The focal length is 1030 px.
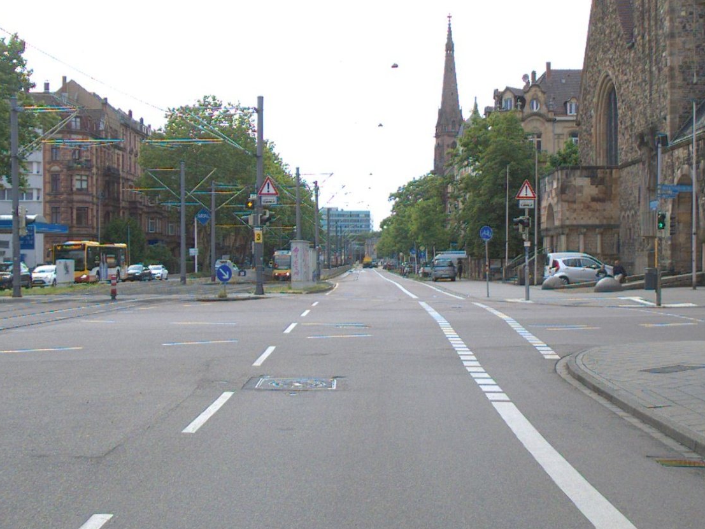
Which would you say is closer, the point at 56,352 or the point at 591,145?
the point at 56,352

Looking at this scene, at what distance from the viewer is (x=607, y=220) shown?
62.3 meters

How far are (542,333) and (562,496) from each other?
1476 centimetres

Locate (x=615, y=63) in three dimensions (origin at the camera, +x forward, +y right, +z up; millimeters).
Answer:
(62539, 16139, 11752)

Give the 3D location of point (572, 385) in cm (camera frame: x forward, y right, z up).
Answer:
(1334, 287, -150)

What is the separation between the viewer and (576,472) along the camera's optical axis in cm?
788

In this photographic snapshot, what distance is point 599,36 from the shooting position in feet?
219

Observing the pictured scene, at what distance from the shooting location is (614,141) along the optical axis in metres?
66.0

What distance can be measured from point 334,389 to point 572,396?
294 cm

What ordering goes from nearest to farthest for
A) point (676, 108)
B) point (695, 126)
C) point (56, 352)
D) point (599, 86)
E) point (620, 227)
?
point (56, 352), point (695, 126), point (676, 108), point (620, 227), point (599, 86)

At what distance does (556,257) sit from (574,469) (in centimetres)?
4766

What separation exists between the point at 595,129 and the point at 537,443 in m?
62.4

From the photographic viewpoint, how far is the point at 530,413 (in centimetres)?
1113

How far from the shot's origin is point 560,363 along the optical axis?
15.8 meters

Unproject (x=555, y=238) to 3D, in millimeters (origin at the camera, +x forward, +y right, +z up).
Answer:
(67654, 13400, 1682)

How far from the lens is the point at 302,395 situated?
40.3ft

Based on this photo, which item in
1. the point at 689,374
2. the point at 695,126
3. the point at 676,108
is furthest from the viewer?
the point at 676,108

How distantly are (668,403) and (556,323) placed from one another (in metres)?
13.2

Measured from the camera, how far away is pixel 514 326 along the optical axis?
23.5 metres

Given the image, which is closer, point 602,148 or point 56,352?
point 56,352

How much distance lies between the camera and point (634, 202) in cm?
5874

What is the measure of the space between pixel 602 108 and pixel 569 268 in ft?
58.8
